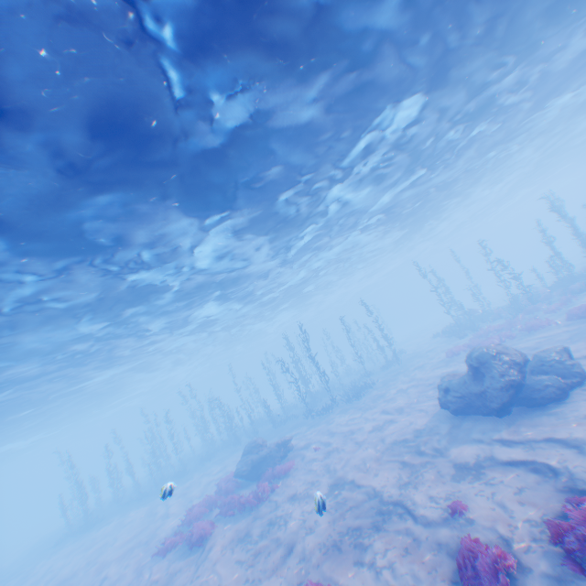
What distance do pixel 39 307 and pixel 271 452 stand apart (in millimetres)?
14779

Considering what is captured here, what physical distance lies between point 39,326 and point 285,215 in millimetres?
14131

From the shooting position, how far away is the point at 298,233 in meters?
20.1

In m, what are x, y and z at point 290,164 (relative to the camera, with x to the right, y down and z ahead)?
(-0.10, -5.52, 12.56)

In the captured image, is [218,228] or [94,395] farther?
[94,395]

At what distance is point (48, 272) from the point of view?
1158cm

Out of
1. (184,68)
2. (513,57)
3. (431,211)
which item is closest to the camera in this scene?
(184,68)

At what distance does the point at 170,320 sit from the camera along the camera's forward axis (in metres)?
24.2

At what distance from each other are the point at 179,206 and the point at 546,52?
18.5m

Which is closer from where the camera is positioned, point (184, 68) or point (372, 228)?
point (184, 68)

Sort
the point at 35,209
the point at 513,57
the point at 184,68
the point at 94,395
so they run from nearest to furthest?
the point at 184,68 < the point at 35,209 < the point at 513,57 < the point at 94,395

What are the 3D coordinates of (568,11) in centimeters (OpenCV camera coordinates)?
(1120, -1146, 1193)

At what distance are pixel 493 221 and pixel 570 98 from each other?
57207mm

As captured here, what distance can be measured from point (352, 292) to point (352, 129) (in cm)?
5763

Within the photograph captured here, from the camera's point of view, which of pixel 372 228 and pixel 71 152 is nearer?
pixel 71 152

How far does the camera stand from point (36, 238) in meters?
9.74

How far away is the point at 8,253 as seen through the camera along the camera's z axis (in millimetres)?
9766

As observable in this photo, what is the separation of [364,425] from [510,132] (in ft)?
76.0

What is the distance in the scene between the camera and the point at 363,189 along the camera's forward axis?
60.5 ft

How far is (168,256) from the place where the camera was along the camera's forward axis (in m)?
14.8

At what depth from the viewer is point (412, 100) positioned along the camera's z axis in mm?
12469

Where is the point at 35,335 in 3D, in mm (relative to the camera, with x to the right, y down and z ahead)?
(-13896, 2295, 15797)

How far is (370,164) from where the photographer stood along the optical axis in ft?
52.1
